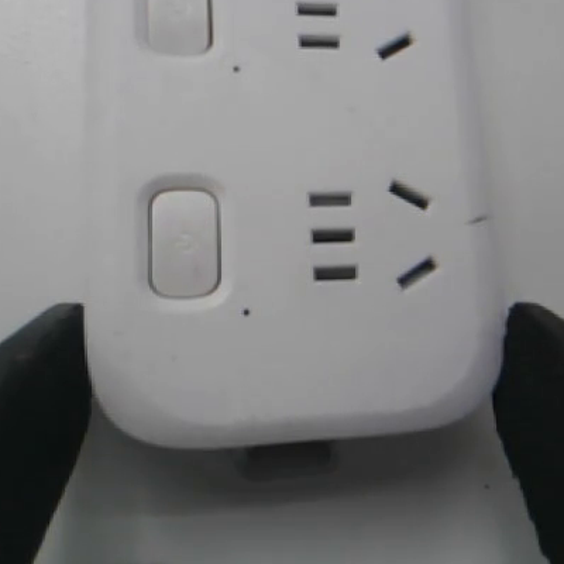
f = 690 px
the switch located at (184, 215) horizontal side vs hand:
left
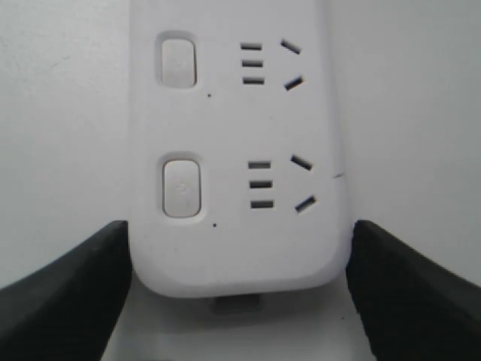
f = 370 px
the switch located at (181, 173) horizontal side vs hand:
left
